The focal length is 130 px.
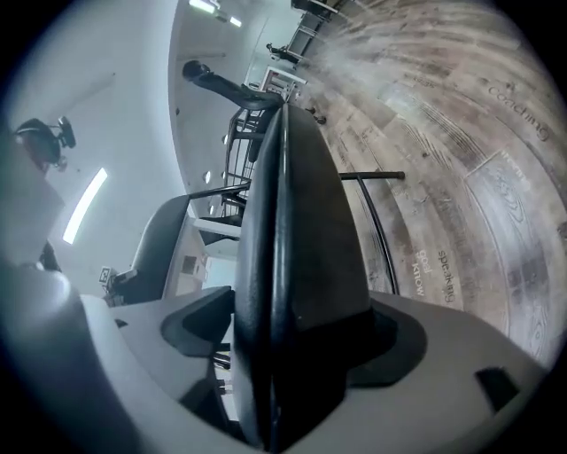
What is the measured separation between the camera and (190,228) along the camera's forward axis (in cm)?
69.6

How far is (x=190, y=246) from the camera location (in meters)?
0.718

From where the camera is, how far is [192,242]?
738mm

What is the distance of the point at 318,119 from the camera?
863mm

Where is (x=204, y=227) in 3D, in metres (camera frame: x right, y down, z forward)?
(-0.483, 0.014, 0.736)

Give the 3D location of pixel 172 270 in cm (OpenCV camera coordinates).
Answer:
(-56.2, 22.6, 53.8)

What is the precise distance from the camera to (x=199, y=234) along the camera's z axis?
0.826m

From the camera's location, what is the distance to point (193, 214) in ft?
15.828

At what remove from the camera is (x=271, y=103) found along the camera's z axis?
780 mm

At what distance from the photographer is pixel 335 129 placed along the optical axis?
2.528 ft

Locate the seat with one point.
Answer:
[301,222]
